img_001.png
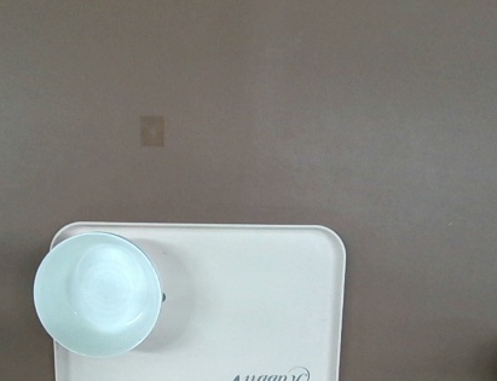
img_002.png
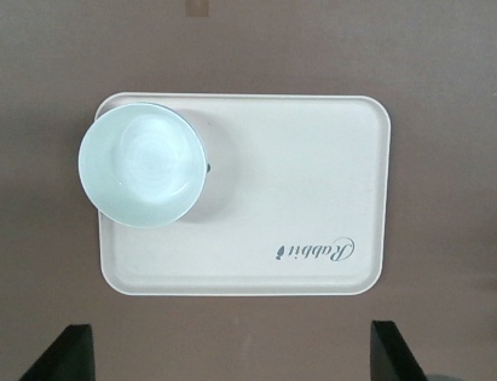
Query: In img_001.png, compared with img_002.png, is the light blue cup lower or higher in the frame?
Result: Lower
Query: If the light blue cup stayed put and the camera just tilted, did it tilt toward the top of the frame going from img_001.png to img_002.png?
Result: No
